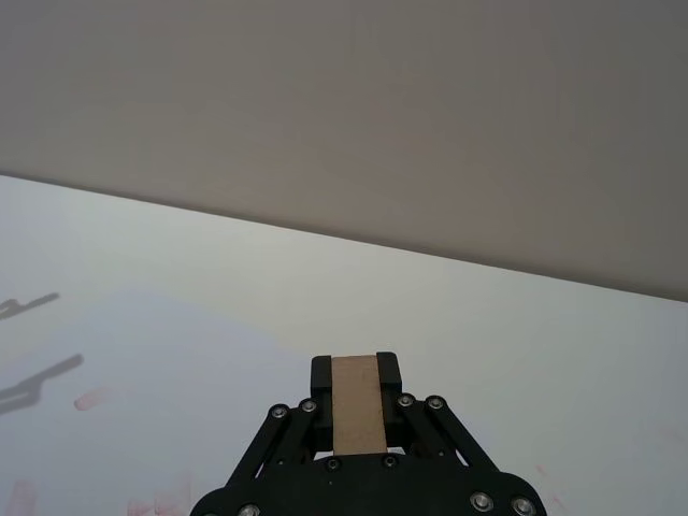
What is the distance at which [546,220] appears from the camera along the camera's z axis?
1.147 feet

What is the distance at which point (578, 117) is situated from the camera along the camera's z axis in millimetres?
303

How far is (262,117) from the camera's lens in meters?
0.39

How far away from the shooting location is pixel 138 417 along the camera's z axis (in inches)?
10.03

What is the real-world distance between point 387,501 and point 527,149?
301 millimetres

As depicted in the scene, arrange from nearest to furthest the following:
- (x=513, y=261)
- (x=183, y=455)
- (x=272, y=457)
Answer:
(x=272, y=457)
(x=183, y=455)
(x=513, y=261)

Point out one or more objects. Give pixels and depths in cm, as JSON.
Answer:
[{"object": "stamp", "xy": [357, 404], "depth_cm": 14.3}, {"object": "paper", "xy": [162, 344], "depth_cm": 30.0}]

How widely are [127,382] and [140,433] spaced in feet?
0.14

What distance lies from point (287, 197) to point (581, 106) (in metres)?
0.27

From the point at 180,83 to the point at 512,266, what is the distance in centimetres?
34.9

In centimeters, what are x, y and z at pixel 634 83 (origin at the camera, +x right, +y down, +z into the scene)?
(19.3, -11.7, 28.0)

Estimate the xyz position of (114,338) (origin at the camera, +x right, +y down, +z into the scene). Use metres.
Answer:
(-0.168, 0.058, 0.304)

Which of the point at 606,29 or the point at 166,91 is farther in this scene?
the point at 166,91

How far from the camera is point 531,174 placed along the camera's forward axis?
33.5 centimetres

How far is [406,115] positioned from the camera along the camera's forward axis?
345 mm

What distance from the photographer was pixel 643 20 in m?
0.26

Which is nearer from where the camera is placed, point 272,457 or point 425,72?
point 272,457

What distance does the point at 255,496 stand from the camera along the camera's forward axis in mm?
99
